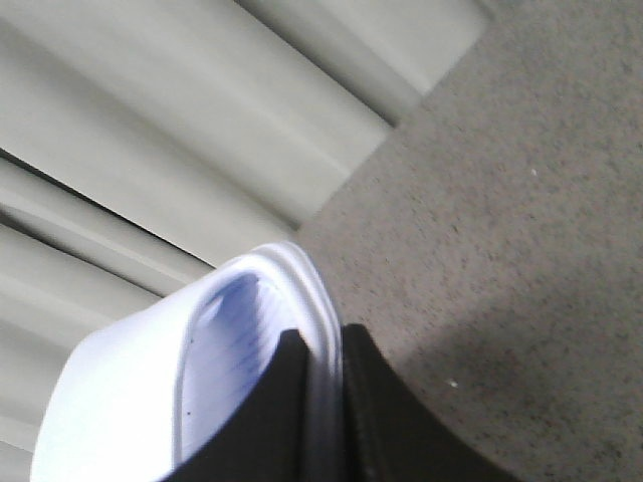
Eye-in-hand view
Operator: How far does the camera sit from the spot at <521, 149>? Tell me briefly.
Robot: The spot at <521, 149> has a depth from the camera of 14.0 in.
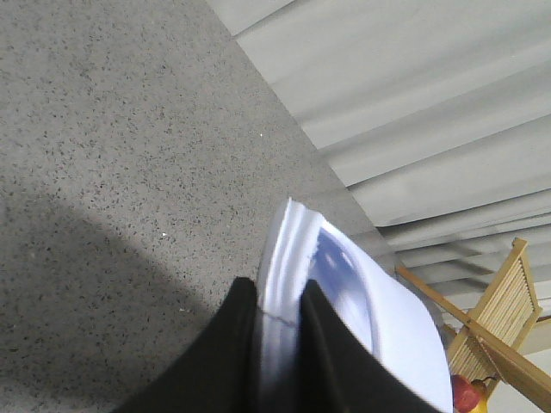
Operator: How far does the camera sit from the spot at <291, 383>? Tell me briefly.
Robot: The spot at <291, 383> has a depth from the camera of 3.6 in.
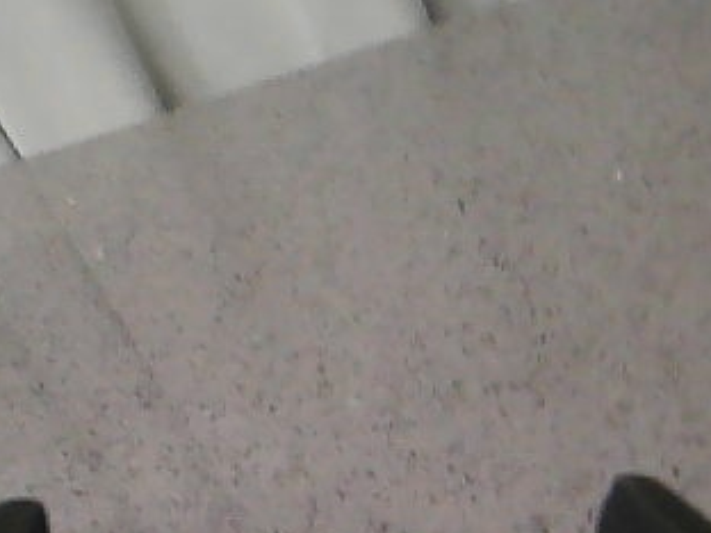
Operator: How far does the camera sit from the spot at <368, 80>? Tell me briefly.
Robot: The spot at <368, 80> has a depth from the camera of 23.6 in.
